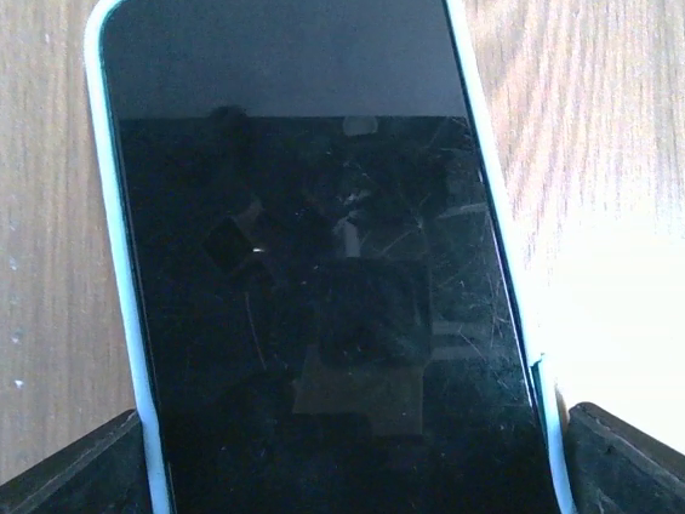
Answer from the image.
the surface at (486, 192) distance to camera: 0.09 m
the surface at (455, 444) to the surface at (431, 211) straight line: 0.04 m
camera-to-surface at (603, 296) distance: 0.10 m
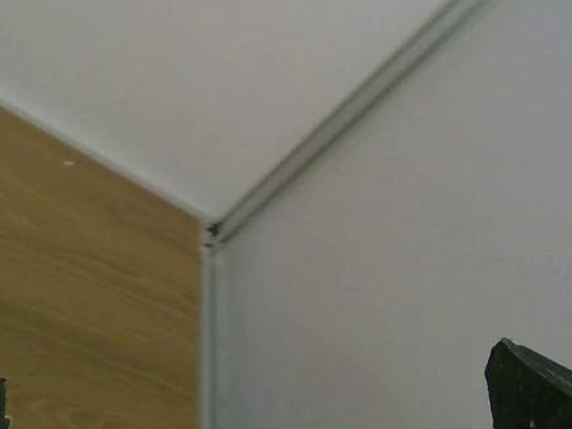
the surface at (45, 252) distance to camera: 0.44 m
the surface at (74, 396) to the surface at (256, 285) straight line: 0.24 m
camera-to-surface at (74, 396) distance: 0.38 m
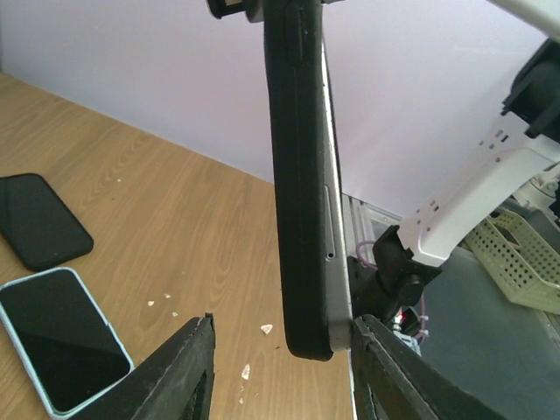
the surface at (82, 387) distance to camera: 0.31 m
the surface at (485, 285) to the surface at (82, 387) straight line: 0.78 m
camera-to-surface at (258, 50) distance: 0.60 m
